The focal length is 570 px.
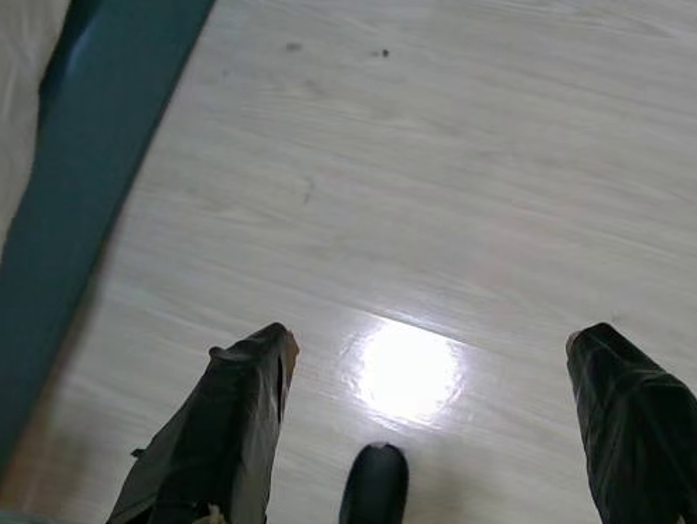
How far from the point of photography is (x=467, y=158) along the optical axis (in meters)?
0.745

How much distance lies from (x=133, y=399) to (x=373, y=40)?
58.1cm

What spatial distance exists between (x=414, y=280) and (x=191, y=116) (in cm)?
39.1

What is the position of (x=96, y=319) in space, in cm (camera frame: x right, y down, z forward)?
(-32.3, 7.5, 74.7)

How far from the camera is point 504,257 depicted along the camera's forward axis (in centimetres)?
69.7

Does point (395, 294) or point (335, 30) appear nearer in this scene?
point (395, 294)

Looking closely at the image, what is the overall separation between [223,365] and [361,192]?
67.0 cm

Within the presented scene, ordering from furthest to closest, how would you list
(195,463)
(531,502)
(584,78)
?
(584,78)
(531,502)
(195,463)

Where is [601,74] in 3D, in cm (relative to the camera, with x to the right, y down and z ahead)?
(35.1, -26.0, 78.4)

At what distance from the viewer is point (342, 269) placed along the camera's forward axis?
720 millimetres

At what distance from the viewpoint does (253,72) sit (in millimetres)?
825

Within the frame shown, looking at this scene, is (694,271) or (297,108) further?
(297,108)

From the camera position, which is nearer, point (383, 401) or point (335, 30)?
point (383, 401)

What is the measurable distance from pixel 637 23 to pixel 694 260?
1.195 feet

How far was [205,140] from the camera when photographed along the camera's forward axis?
31.57 inches

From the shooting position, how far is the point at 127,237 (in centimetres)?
77.3

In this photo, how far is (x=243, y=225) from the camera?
2.484 ft

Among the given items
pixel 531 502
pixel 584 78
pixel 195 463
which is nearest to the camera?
pixel 195 463

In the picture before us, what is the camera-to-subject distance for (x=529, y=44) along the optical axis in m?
0.803

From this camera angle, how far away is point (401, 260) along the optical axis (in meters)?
0.712

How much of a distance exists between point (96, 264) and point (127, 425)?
0.706 feet

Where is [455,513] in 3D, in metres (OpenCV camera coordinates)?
(0.122, 0.287, 0.639)

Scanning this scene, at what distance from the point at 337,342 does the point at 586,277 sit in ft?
1.019
